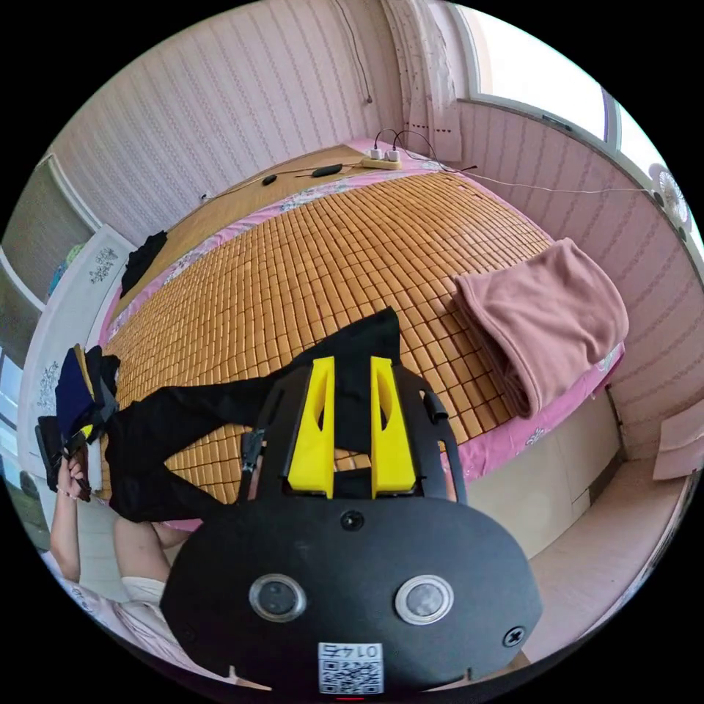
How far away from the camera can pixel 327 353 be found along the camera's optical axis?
1.128ft

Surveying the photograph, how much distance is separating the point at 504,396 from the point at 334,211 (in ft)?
2.177

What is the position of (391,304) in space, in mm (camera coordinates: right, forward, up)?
(69, 365, 102)

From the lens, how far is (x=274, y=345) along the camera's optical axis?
1.241 ft

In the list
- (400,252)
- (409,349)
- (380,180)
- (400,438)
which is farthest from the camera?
(380,180)

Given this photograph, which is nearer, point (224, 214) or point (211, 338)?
point (211, 338)

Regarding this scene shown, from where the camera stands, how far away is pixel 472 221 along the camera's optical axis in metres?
0.438

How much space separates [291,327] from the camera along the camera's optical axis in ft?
1.270

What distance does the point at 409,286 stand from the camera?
0.375m

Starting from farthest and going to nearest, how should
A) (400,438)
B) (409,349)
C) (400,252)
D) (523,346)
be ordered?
(400,252)
(409,349)
(523,346)
(400,438)

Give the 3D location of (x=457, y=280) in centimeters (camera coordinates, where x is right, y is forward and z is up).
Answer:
(17.0, 30.0, 13.1)

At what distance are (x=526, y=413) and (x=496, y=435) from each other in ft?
0.183

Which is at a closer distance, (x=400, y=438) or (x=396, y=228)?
(x=400, y=438)

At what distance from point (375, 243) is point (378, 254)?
4.3cm

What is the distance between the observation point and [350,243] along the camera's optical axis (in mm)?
462

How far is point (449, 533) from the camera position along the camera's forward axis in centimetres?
3.9

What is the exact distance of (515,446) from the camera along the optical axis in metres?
0.250

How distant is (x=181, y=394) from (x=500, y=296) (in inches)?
25.67

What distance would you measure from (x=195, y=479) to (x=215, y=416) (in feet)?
0.470

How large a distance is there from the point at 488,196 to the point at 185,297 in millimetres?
1093

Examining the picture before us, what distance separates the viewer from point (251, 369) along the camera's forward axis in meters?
0.368

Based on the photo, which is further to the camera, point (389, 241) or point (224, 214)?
point (224, 214)

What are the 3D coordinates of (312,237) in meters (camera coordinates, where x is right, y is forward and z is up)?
(-0.115, 0.510, 0.342)
